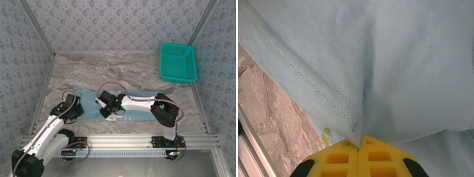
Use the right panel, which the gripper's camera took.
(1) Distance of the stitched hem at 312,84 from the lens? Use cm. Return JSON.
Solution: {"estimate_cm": 8.7}
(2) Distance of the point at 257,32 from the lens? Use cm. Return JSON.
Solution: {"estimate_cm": 9.7}
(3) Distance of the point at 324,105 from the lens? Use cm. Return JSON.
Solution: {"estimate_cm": 8.3}
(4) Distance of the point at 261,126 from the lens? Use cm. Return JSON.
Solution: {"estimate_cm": 17.7}
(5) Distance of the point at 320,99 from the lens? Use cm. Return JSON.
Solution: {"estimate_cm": 8.4}
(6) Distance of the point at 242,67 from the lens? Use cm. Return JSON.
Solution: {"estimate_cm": 18.6}
